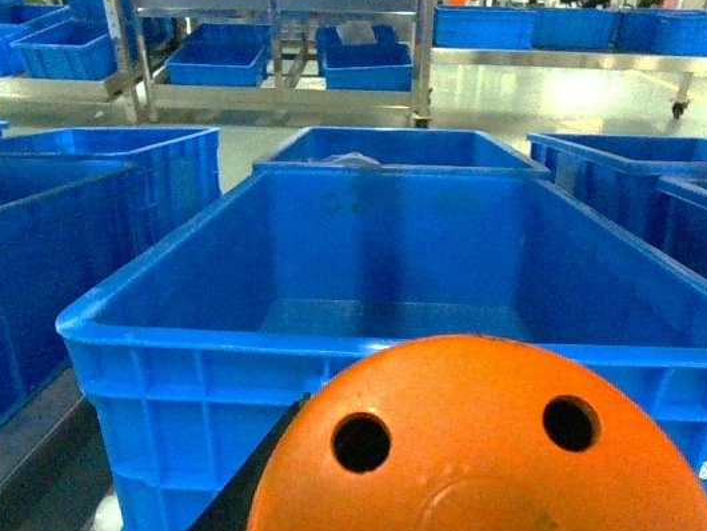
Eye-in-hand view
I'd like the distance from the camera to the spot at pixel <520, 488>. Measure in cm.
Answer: 6.4
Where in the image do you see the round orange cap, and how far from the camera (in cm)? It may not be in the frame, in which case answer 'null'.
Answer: <492, 491>, 6.4 centimetres
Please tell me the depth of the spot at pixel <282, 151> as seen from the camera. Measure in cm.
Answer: 73.7
